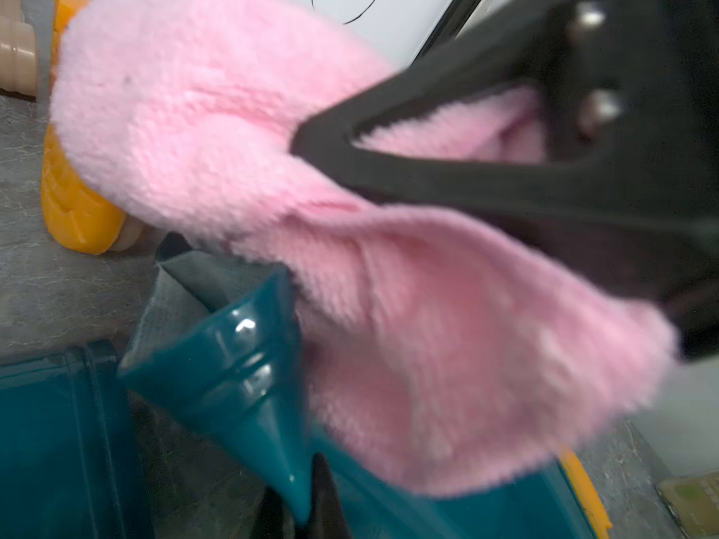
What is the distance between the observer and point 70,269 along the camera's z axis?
170 millimetres

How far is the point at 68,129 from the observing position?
6.9 centimetres

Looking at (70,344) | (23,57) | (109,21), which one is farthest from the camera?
(23,57)

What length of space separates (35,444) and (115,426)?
0.025m

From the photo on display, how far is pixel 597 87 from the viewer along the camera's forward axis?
0.068m

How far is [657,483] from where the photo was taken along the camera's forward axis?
0.405 m

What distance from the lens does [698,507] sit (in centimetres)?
36.7

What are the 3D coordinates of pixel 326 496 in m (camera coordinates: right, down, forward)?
(-0.008, 0.045, 0.075)

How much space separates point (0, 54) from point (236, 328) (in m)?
0.267

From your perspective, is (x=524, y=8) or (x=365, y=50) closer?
(x=524, y=8)

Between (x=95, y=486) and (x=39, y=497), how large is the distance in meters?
0.017

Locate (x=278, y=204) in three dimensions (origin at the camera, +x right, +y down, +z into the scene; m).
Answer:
(-0.017, -0.013, 0.071)

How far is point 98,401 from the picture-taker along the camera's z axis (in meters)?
0.124

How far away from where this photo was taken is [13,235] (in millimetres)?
161

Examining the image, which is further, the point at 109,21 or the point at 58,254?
the point at 58,254

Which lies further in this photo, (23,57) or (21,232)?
(23,57)

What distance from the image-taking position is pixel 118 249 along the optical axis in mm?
156

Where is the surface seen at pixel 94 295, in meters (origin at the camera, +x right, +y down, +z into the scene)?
(-0.144, 0.013, 0.170)

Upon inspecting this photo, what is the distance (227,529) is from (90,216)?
144mm

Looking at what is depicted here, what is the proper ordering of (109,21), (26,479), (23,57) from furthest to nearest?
(23,57)
(26,479)
(109,21)

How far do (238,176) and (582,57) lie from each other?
6.8 centimetres

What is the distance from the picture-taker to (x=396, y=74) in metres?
0.086

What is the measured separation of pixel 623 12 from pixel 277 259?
7.5 cm
